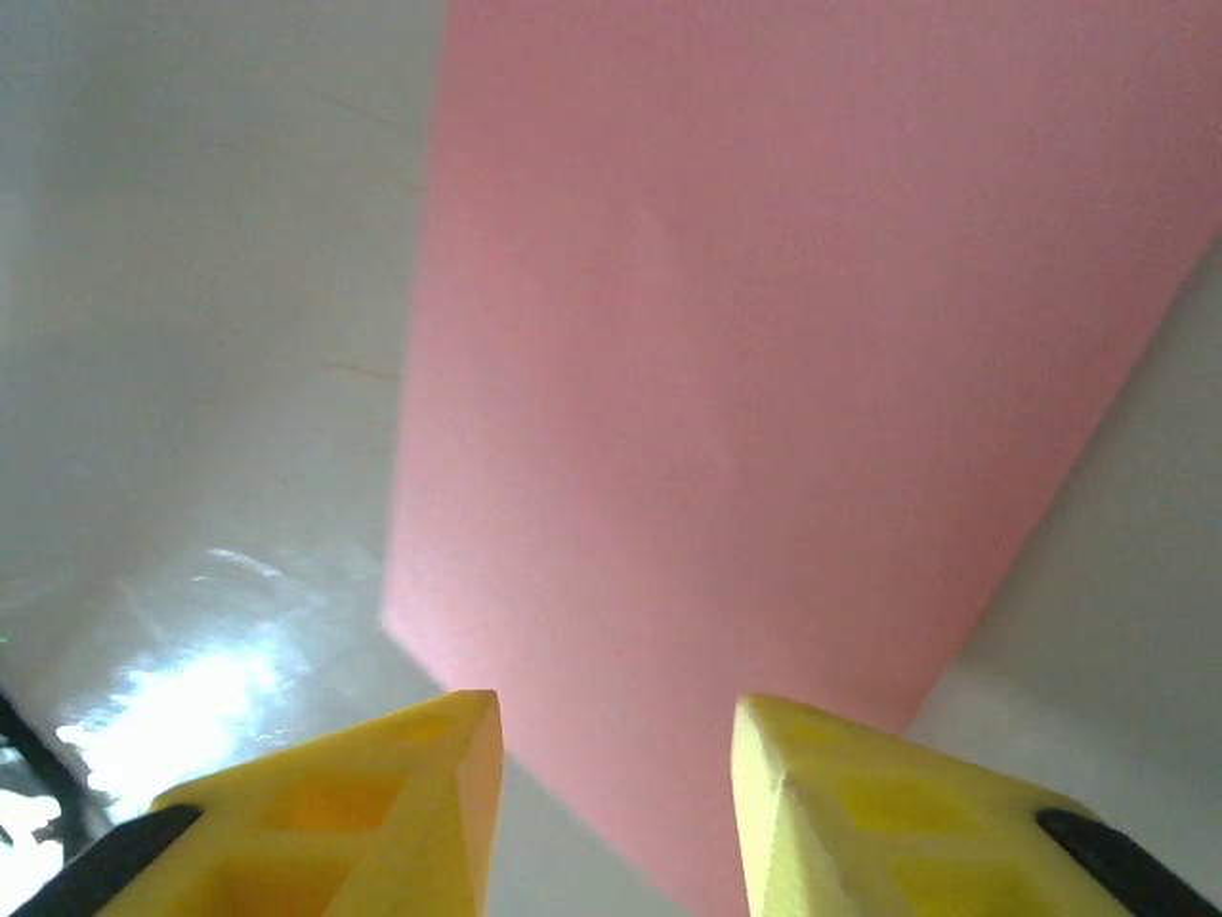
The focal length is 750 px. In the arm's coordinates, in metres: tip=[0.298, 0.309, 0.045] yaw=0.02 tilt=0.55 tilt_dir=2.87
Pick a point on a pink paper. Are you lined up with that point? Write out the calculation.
Pink paper: pixel (795, 285)
Where the gripper would land: (713, 621)
Error right in the picture: about 0.009 m
Error up in the picture: about 0.052 m
Picture right, in the arm's axes = (cos(yaw), sin(yaw)) = (cos(0.02), sin(0.02)) = (1.000, 0.020)
Picture up, in the arm's axes = (-sin(yaw), cos(yaw)) = (-0.020, 1.000)
Move = error right * picture right + error up * picture up = 0.009 * (1.000, 0.020) + 0.052 * (-0.020, 1.000) = (0.008, 0.052) m
Target = tip + move = (0.298, 0.309) + (0.008, 0.052) = (0.306, 0.361) m
Distance to move = sqrt(0.008^2 + 0.052^2) = 0.053 m
Lined up (within 0.02 m)? 0.053 >= 0.02, so no
